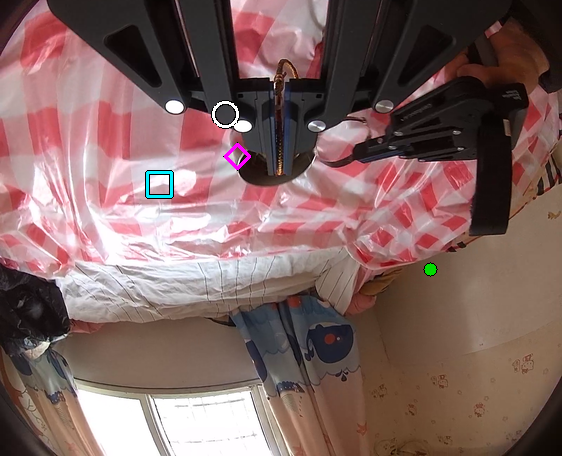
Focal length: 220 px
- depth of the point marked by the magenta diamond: 226mm.
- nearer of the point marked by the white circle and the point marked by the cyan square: The point marked by the white circle.
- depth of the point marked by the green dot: 824mm.
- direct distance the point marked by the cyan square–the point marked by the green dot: 1084mm.
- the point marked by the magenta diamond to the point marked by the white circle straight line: 160mm.
